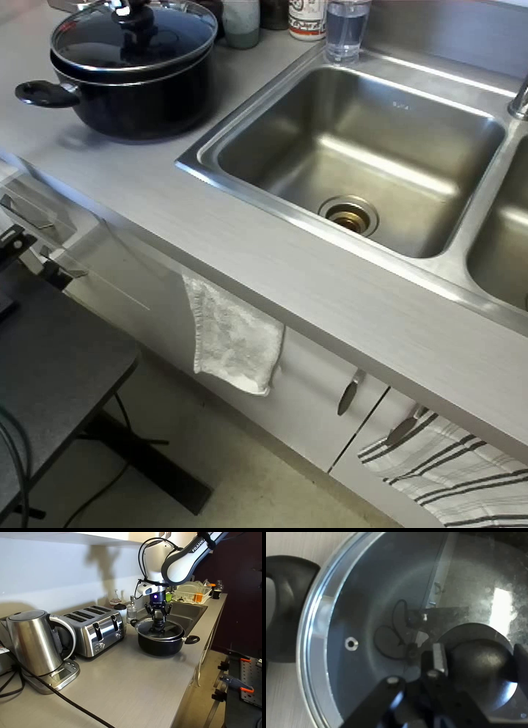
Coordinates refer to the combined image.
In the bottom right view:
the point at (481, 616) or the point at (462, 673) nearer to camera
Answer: The point at (462, 673)
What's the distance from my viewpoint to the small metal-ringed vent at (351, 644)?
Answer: About 21.3 centimeters
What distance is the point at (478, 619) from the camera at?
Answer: About 19.9 centimeters
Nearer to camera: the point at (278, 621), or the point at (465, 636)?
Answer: The point at (465, 636)
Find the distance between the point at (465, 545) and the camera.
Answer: About 19.6 centimeters
